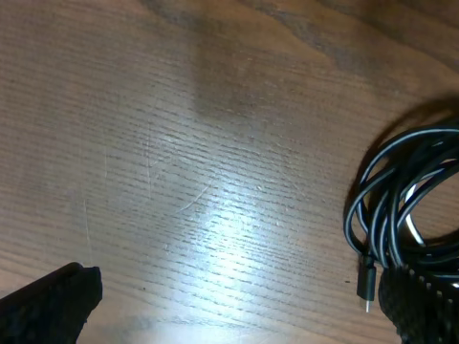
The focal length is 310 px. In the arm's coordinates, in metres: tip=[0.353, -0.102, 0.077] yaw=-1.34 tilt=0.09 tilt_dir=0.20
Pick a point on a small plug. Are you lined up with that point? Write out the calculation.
Small plug: at (366, 280)
Where the gripper would land: (240, 177)
Offset right in the picture ≈ 0.078 m
Offset up in the picture ≈ -0.065 m
Picture right, in the arm's axes = (cos(yaw), sin(yaw)) = (cos(-1.34), sin(-1.34)) = (0.229, -0.973)
Picture up, in the arm's axes = (-sin(yaw), cos(yaw)) = (0.973, 0.229)
Move = offset right · picture right + offset up · picture up = 0.078 · (0.229, -0.973) + (-0.065) · (0.973, 0.229) = (-0.045, -0.091) m
New position = tip + move = (0.353, -0.102) + (-0.045, -0.091) = (0.308, -0.193) m
Distance to move = √((-0.045)² + (-0.091)²) = 0.102 m
Lined up (within 0.02 m)? 0.102 ≥ 0.02, so no
